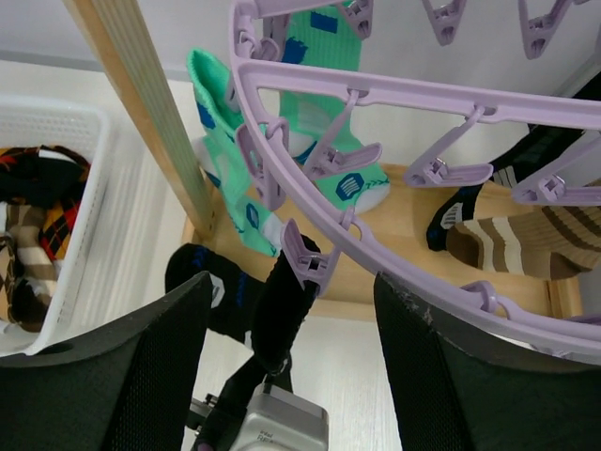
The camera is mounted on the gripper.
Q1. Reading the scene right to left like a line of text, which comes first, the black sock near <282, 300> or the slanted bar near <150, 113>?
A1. the black sock

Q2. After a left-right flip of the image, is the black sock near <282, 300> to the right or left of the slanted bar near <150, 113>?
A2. left

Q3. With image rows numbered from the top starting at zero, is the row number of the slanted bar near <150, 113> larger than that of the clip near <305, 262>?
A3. no

